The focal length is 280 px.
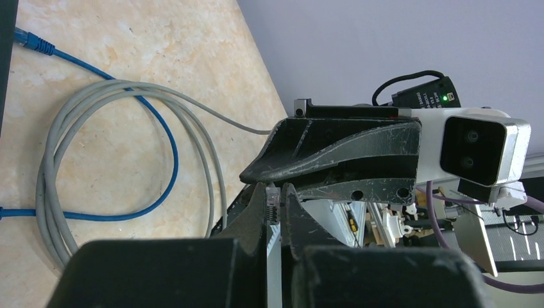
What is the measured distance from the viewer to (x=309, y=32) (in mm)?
715

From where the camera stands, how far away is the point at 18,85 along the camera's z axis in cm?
25.6

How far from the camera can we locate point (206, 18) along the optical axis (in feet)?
1.806

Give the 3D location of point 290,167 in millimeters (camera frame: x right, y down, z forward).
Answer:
(9, 8, 169)

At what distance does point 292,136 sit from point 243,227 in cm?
12.7

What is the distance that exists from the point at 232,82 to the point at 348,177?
441 millimetres

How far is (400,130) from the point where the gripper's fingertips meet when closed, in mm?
96

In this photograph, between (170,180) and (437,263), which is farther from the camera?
(170,180)

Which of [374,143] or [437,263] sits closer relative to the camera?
[437,263]

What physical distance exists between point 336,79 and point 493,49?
0.350 m

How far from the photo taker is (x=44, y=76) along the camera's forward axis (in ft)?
0.905

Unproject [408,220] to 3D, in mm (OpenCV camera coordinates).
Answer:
(682, 342, 1419)

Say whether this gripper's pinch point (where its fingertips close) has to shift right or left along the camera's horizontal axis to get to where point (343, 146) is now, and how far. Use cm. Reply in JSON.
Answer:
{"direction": "right", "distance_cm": 4.3}

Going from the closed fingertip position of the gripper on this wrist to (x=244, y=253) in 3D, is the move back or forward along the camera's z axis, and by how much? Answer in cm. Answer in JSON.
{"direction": "back", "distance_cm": 11.2}

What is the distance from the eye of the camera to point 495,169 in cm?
17.0

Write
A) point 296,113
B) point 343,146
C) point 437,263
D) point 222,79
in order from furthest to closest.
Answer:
1. point 222,79
2. point 296,113
3. point 343,146
4. point 437,263

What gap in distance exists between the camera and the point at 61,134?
0.880 ft

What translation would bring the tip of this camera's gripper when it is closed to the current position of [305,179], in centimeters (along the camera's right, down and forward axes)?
(1.9, -0.3, 3.2)

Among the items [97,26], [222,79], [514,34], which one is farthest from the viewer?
[514,34]

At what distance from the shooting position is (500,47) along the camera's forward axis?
23.75 inches

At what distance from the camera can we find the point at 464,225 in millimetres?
951

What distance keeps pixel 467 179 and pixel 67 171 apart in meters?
0.350

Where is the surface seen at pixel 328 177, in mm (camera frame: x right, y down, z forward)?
(35, 16, 186)

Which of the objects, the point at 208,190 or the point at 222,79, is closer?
the point at 208,190

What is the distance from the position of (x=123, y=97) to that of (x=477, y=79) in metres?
0.738

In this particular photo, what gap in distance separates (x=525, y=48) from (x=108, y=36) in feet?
2.600

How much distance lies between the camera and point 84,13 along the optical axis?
32.8cm
